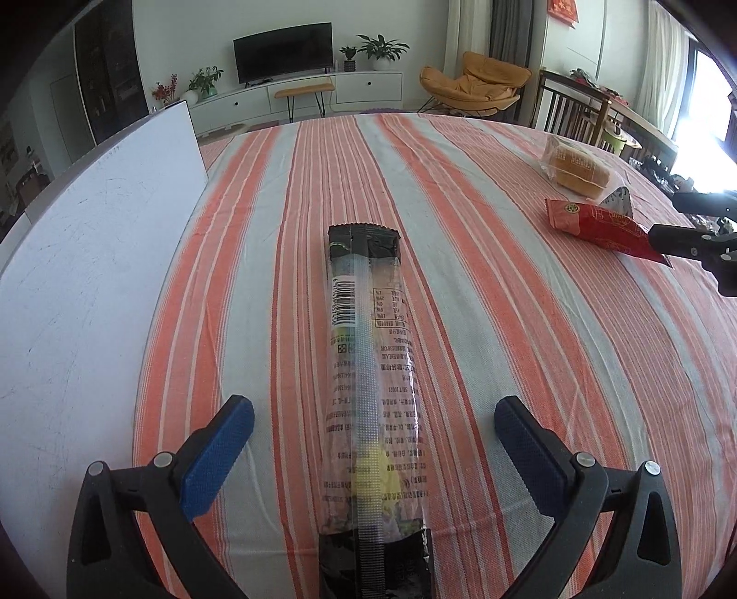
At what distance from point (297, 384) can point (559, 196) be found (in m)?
0.293

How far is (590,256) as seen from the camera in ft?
0.567

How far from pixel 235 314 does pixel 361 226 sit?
0.086 m

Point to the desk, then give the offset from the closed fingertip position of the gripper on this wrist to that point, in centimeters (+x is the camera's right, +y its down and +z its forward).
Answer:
(529, 322), offset (8.5, -3.1, 0.6)

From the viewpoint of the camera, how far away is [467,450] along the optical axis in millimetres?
100

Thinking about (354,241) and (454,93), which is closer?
(354,241)

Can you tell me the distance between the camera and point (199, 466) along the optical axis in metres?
0.062

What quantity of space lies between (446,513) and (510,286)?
0.125 metres

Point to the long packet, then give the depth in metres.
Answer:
(368, 382), 0.105 metres

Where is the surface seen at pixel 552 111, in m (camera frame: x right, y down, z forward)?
(1.373, -1.558, 1.393)

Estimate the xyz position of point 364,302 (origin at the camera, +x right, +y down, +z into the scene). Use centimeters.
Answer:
(-0.3, -0.6, 12.1)

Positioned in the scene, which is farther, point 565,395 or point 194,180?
point 194,180

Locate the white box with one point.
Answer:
(92, 257)

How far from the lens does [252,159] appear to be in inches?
10.62

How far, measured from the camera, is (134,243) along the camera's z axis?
0.396 feet

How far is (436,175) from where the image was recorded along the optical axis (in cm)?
23.0

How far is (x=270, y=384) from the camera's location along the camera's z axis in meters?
0.118

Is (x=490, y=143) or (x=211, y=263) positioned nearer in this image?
(x=211, y=263)

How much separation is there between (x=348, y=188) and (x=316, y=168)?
54mm

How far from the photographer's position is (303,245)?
0.171 metres
